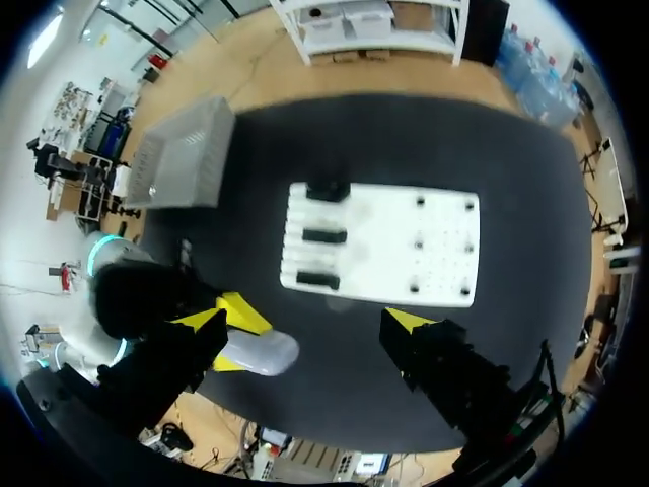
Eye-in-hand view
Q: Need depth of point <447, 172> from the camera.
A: Roughly 27.0 cm from the viewpoint.
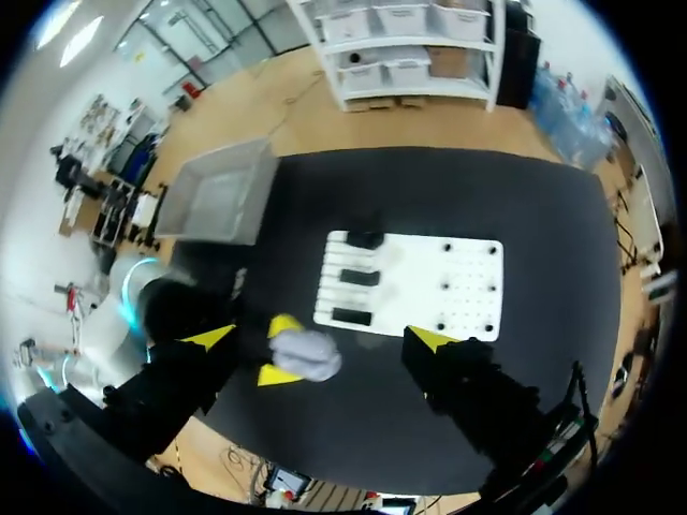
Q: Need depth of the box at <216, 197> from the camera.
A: Roughly 55.3 cm from the viewpoint.
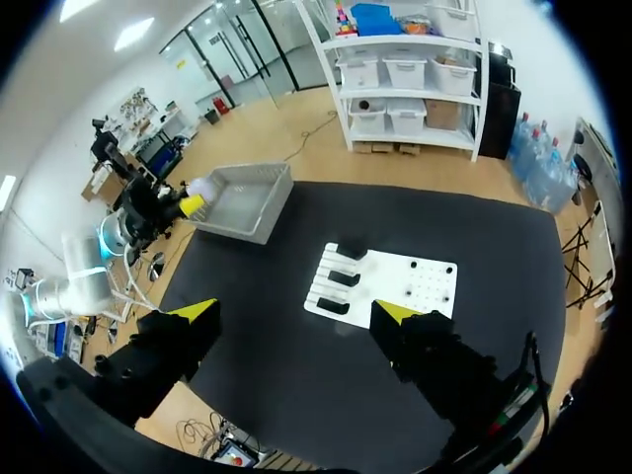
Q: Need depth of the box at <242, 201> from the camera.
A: Roughly 67.7 cm from the viewpoint.
